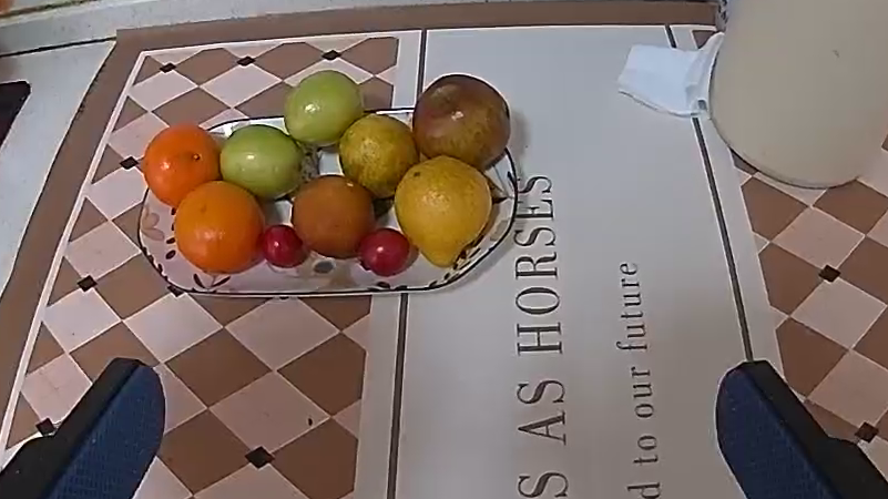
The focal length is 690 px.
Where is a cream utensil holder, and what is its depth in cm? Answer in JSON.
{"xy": [832, 62], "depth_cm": 38.7}
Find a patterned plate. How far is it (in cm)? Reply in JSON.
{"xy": [460, 267], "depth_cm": 43.4}
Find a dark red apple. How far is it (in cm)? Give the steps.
Pixel: (462, 120)
Endpoints: (413, 109), (510, 131)
Size in the image = sqrt((510 - 413)**2 + (131 - 109)**2) = 99 px
Real size ~ 6.6 cm
Distance from the camera = focal length * real size / size in the image = 690 * 6.6 / 99 = 46.0 cm
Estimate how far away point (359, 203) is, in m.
0.439
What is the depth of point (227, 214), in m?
0.437
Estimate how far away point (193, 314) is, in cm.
45.2
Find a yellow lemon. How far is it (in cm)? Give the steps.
Pixel: (444, 209)
Endpoints: (409, 239), (478, 170)
Size in the image = sqrt((478 - 409)**2 + (239 - 170)**2) = 98 px
Real size ~ 6.1 cm
Distance from the camera = focal length * real size / size in the image = 690 * 6.1 / 98 = 42.9 cm
